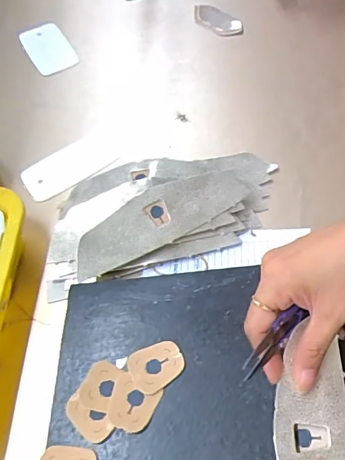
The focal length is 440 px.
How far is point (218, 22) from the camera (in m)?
0.578
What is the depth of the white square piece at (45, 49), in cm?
56.8
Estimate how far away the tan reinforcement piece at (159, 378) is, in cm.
32.3
